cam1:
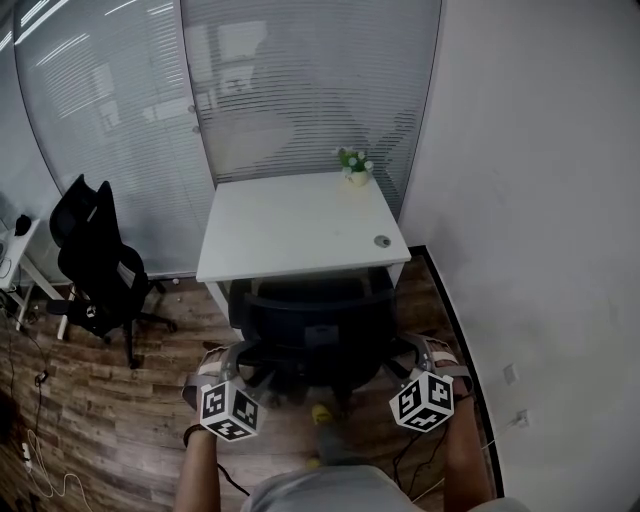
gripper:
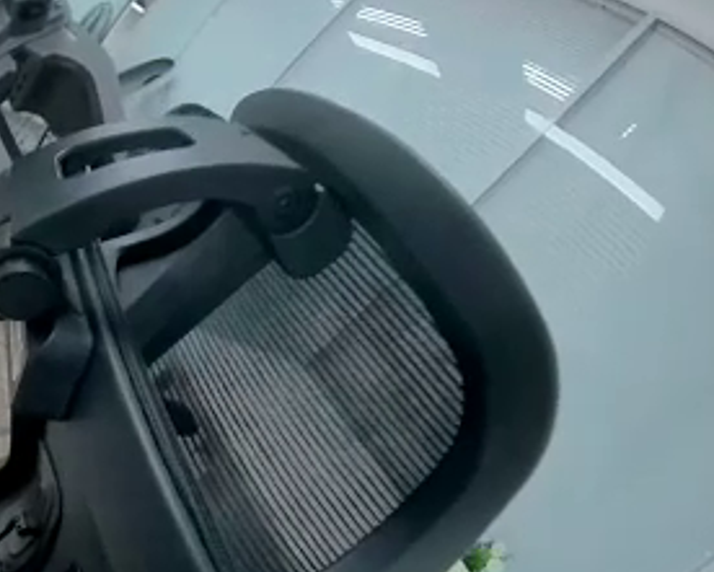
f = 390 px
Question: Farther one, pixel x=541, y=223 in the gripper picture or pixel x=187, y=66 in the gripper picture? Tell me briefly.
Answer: Pixel x=187, y=66 in the gripper picture, by depth.

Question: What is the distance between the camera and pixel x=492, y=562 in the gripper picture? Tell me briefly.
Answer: About 70.1 cm from the camera.

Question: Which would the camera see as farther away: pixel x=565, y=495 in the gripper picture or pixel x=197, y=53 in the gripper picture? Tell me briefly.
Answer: The more distant is pixel x=197, y=53 in the gripper picture.

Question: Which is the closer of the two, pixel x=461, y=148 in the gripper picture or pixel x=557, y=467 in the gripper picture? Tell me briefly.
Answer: Pixel x=557, y=467 in the gripper picture is nearer.

